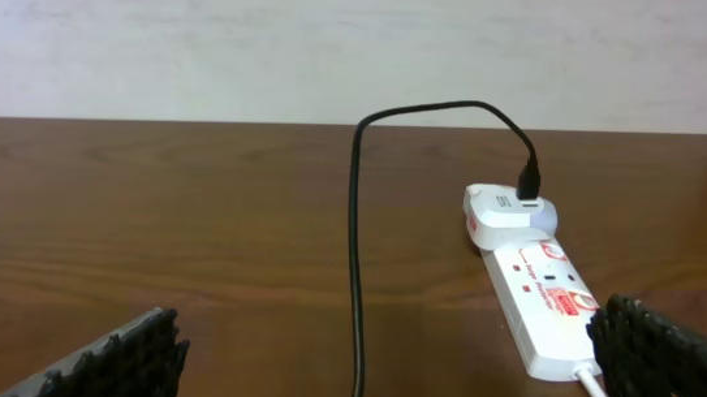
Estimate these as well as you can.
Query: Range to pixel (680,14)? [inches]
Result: roughly 20.8 in
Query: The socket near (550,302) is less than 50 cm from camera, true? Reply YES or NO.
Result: YES
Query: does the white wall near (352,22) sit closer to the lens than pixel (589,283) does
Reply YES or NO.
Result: NO
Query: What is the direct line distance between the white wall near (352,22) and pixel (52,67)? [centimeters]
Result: roughly 40.4 cm
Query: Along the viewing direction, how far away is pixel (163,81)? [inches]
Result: roughly 23.1 in
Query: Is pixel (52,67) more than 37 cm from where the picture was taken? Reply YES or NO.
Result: YES
